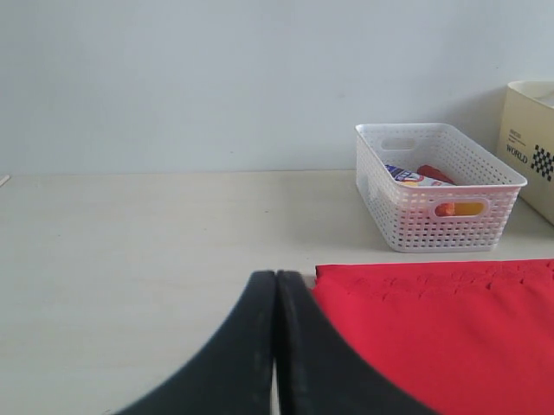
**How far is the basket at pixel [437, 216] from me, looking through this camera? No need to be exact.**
approx. 0.46 m

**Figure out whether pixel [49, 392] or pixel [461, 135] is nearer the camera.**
pixel [49, 392]

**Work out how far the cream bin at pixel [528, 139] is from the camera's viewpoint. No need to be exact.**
approx. 0.57 m

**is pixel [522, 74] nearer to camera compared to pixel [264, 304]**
no

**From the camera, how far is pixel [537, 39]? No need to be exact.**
approx. 0.60 m

